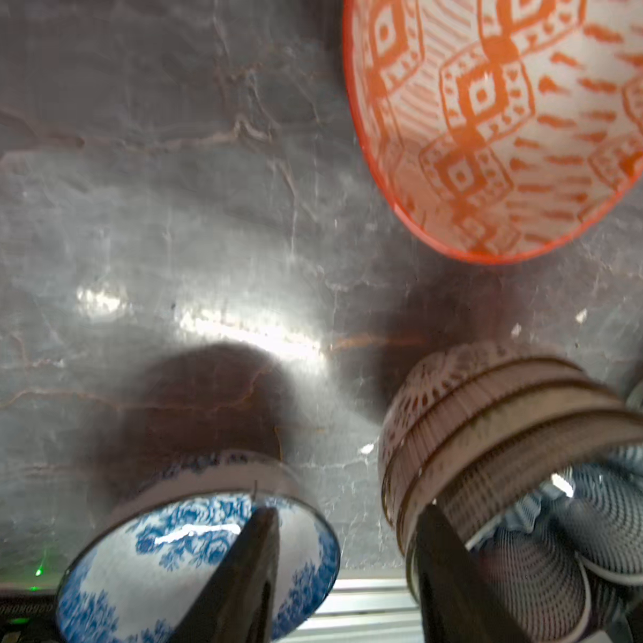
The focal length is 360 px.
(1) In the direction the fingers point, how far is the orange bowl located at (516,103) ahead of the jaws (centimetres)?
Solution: 10.7
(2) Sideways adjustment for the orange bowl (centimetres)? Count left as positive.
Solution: -7.0
